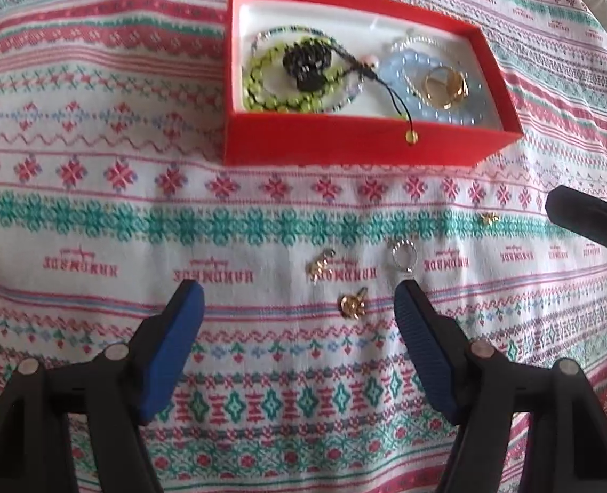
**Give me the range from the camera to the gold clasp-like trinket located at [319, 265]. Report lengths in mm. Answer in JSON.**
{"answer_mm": 176}

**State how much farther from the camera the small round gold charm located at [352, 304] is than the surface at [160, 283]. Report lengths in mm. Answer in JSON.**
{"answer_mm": 24}

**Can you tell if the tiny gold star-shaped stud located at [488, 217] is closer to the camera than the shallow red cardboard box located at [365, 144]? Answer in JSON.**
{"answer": false}

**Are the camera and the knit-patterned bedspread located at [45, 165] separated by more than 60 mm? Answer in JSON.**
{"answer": true}

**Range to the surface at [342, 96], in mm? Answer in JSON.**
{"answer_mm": 155}

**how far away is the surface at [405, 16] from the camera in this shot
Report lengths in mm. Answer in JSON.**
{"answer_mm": 168}

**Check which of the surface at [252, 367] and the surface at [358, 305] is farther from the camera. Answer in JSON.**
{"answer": "surface at [358, 305]"}

